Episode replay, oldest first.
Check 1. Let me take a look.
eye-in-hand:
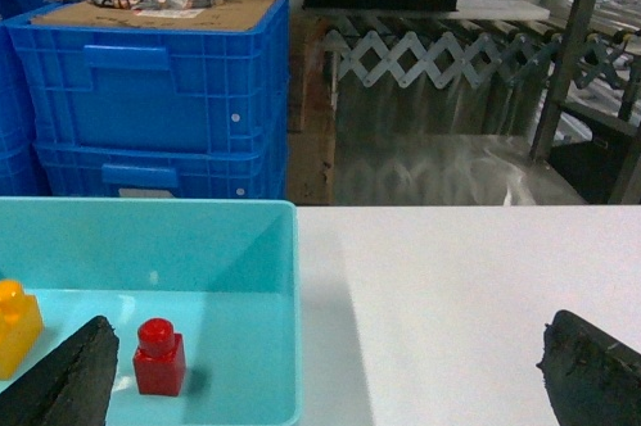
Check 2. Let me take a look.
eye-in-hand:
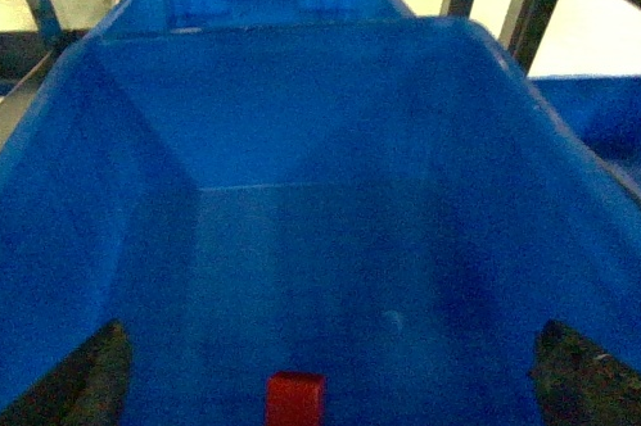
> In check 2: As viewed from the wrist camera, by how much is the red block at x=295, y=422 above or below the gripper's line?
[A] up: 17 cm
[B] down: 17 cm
B
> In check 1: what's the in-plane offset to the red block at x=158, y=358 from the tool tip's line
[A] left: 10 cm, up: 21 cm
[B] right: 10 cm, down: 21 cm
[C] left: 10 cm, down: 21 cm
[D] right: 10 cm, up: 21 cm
C
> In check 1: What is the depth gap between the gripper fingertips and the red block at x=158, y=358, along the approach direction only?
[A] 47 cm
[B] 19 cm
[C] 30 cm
B
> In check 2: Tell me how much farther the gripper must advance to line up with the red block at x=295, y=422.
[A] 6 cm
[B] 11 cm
B
